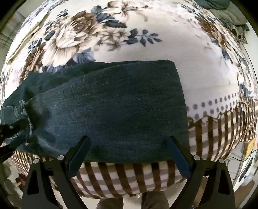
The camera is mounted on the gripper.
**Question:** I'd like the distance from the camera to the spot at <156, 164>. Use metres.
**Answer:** approx. 0.131 m

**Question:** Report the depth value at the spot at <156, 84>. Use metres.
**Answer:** approx. 0.143 m

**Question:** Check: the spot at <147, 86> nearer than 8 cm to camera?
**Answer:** no

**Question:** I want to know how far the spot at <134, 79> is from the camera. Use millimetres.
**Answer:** approx. 145 mm

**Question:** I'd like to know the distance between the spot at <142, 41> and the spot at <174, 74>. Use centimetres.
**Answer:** approx. 9.8 cm

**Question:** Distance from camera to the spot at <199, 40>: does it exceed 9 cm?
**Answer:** yes

